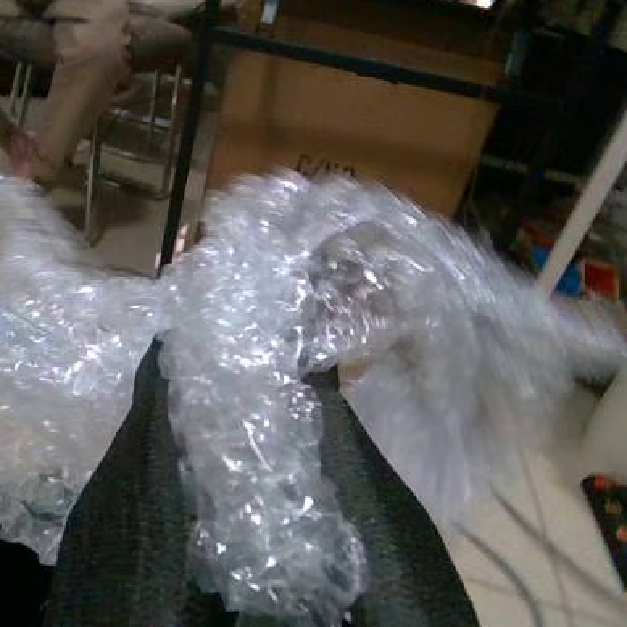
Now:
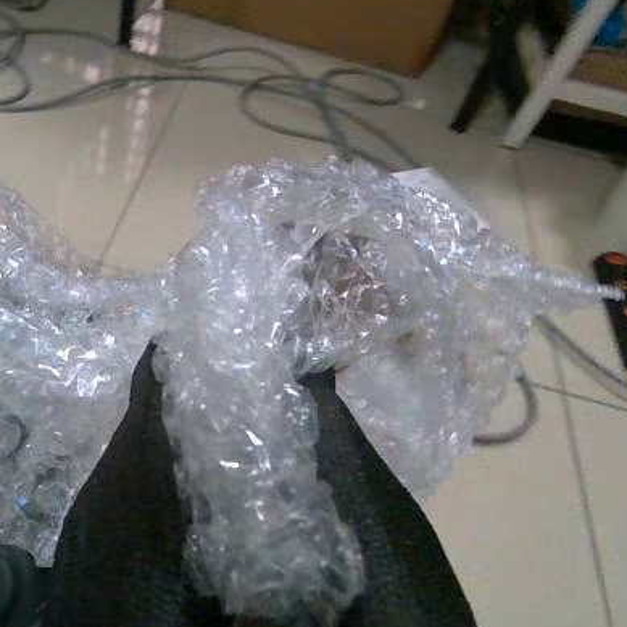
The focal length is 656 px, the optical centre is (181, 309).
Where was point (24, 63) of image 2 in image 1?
hidden
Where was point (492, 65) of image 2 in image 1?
hidden
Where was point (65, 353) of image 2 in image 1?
moved
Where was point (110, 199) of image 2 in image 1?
hidden
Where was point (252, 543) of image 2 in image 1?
moved
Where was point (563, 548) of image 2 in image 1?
out of view
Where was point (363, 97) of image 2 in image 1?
hidden
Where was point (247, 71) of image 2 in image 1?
hidden
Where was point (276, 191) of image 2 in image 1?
moved
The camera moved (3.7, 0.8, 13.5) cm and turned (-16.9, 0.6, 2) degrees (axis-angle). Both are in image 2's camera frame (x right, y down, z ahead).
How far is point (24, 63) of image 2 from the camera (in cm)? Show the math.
Same point in image 1: hidden, so can't triangulate
Depth by eye ≈ 104.3 cm
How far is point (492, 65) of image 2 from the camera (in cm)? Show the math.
Same point in image 1: hidden, so can't triangulate
Depth by eye ≈ 101.5 cm
